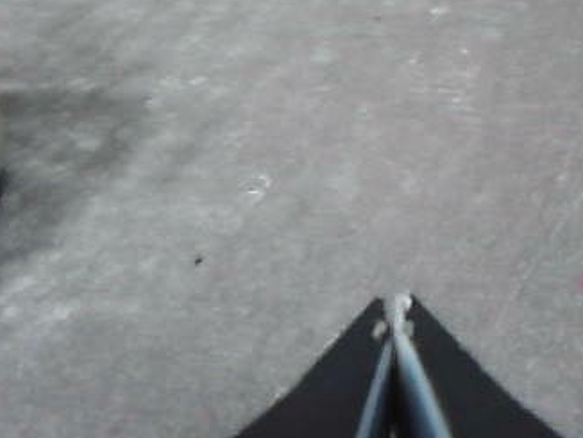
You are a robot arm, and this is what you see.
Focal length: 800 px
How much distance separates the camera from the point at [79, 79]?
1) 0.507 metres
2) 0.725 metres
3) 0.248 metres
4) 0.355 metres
1

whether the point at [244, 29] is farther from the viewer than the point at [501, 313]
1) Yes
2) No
1

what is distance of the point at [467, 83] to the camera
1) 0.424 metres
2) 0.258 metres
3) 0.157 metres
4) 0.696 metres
1

